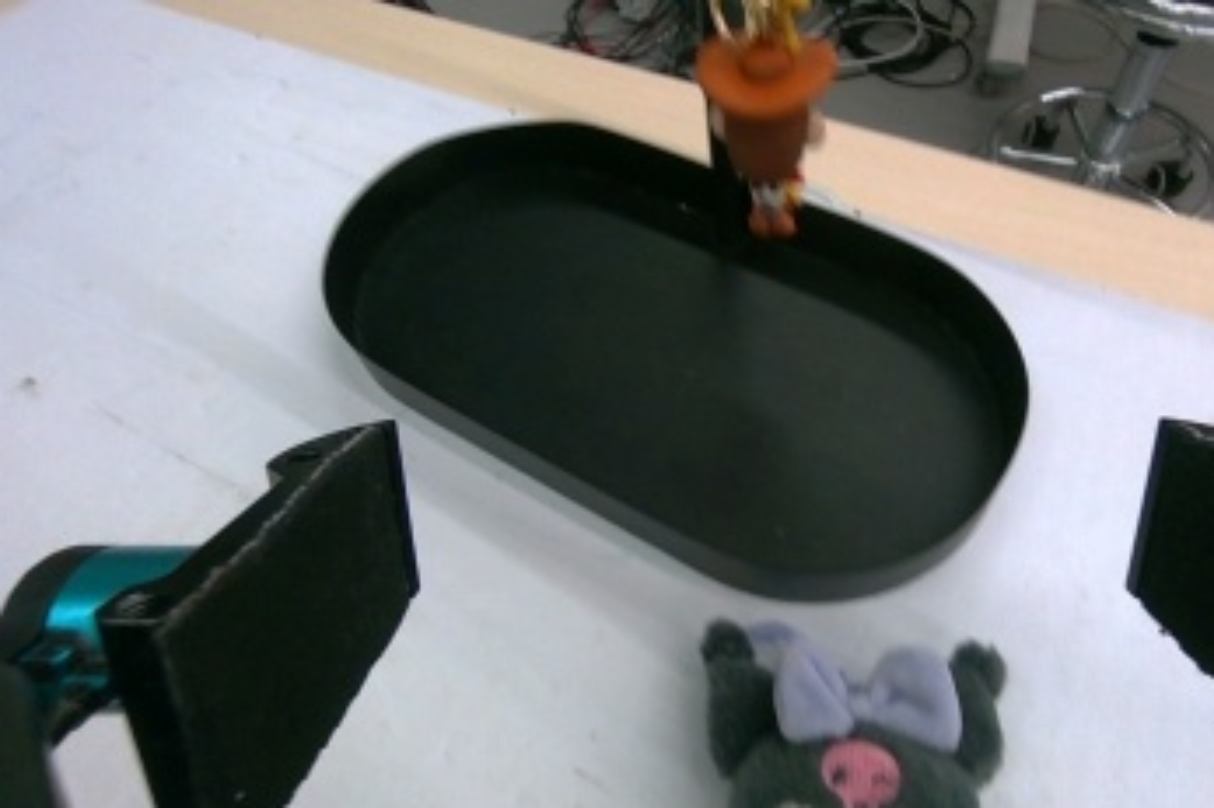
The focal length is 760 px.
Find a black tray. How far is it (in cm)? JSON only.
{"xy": [757, 393], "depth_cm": 30.6}
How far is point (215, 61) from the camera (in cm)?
46.8
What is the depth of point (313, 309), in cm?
34.8
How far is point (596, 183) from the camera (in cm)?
37.4
